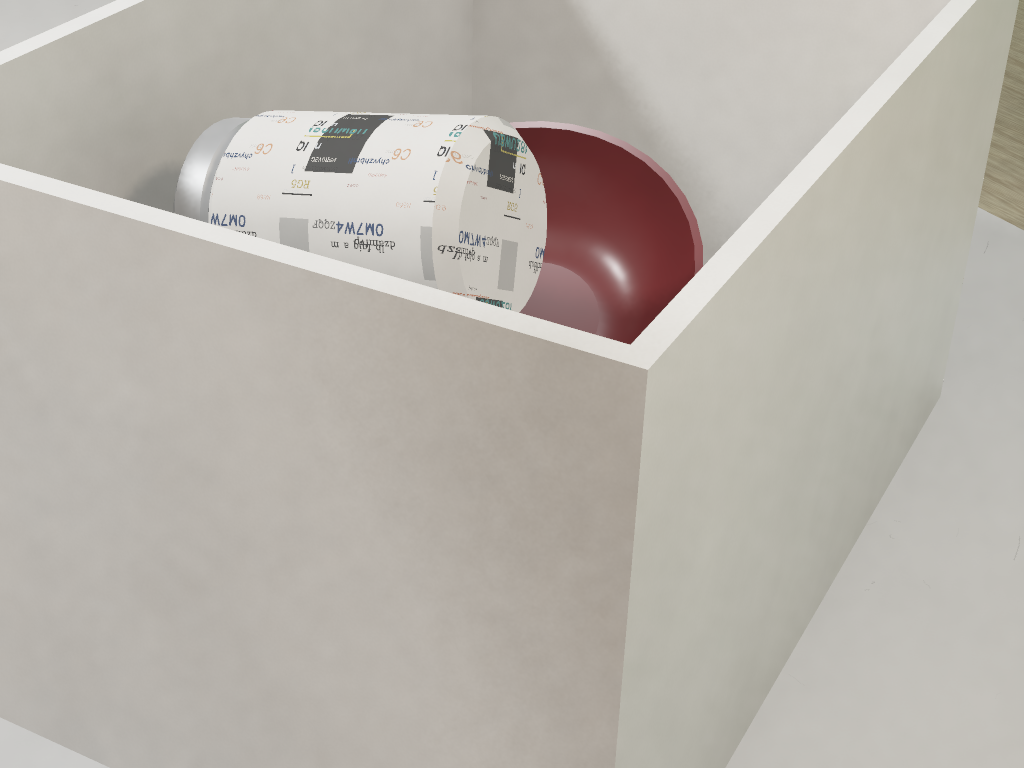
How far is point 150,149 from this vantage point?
595mm

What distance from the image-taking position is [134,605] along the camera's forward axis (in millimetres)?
509

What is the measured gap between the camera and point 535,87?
0.792m

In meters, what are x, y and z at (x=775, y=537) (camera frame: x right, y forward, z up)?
(0.087, 0.539, -0.051)

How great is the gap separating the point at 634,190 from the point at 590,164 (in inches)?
0.82

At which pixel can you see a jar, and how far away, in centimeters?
[380,195], 51.2 centimeters

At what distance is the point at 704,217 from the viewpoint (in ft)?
2.562

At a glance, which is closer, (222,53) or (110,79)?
(110,79)

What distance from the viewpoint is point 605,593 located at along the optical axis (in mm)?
411

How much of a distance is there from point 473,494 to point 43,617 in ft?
0.637

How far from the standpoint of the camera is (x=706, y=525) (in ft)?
1.494

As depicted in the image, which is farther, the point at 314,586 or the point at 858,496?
the point at 858,496

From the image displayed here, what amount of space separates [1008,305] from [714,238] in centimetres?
17.8

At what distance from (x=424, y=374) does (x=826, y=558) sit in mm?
275

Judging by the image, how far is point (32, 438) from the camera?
49.4 centimetres

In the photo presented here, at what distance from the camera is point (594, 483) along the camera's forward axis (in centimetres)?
39.5

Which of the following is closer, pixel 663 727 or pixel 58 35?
pixel 663 727

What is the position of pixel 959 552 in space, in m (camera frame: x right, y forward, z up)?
(0.185, 0.674, -0.070)
